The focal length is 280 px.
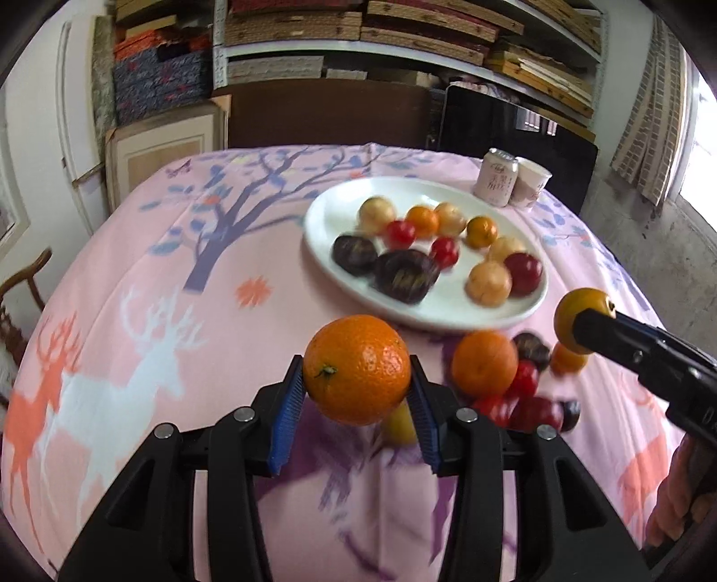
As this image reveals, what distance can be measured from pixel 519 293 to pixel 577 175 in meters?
1.44

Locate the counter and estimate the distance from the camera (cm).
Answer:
(134, 278), 21.6 cm

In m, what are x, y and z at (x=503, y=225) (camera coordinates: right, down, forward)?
(0.189, -0.088, 0.304)

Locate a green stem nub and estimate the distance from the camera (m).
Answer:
(327, 370), 0.092 m

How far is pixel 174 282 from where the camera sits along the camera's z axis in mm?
225

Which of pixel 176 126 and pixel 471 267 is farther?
pixel 176 126

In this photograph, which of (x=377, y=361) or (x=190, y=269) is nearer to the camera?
(x=377, y=361)

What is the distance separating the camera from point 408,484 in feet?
0.44

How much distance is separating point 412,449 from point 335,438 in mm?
49

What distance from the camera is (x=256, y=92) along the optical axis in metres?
0.82

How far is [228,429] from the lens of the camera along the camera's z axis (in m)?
0.07

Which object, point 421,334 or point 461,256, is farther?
point 461,256

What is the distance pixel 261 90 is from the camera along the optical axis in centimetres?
81.5

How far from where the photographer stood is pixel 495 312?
221mm

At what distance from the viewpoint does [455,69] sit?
83.6 centimetres

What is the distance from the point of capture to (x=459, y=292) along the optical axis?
239 millimetres

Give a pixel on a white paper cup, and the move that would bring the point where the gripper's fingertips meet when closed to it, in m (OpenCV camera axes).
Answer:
(531, 185), offset (0.303, -0.223, 0.242)

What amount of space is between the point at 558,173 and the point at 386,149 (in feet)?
3.65

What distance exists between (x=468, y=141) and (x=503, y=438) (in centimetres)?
118.4

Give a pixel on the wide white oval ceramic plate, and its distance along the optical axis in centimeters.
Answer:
(322, 215), 27.4 centimeters

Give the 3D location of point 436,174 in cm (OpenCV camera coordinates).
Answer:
(15.2, -22.5, 46.2)
